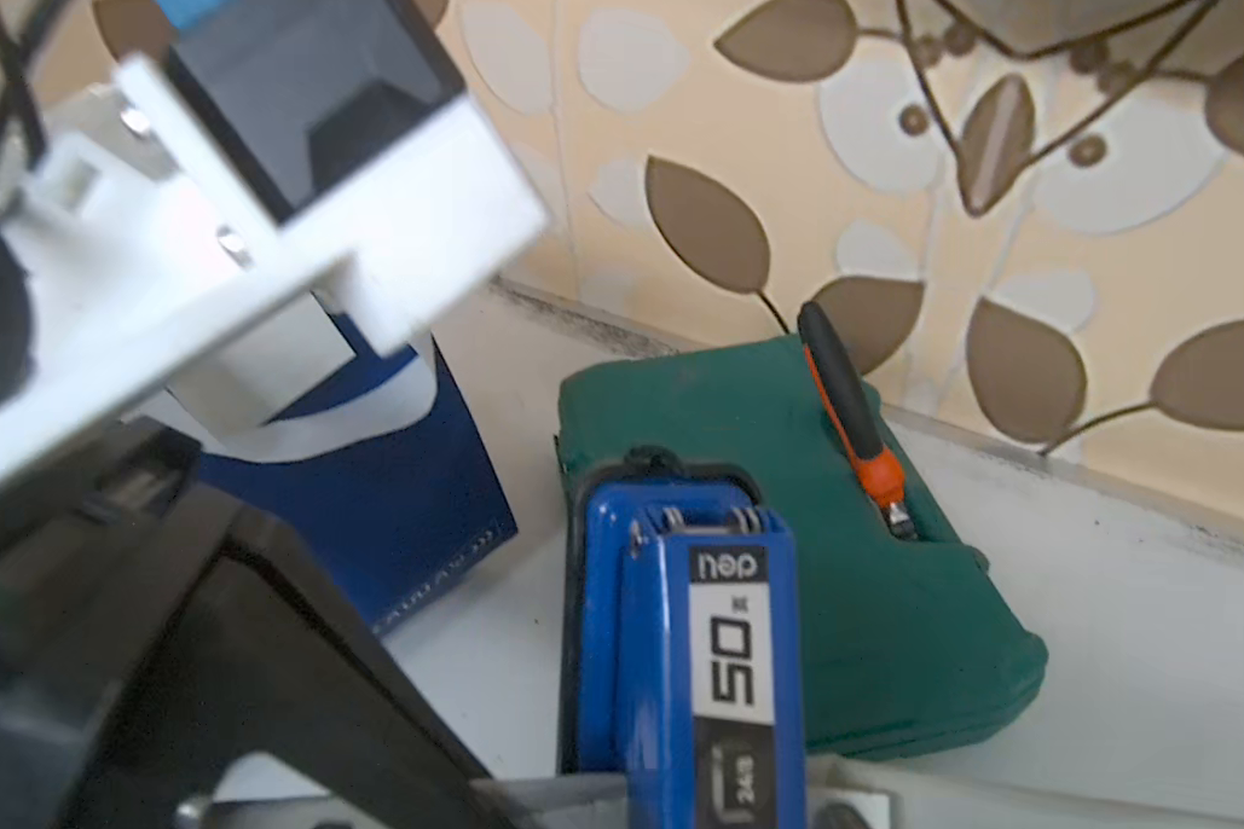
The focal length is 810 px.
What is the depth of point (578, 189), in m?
0.610
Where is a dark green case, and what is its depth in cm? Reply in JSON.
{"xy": [921, 654], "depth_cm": 36.1}
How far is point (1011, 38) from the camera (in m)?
0.418
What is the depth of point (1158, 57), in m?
0.391
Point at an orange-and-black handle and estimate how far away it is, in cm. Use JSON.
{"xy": [880, 473], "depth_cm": 42.4}
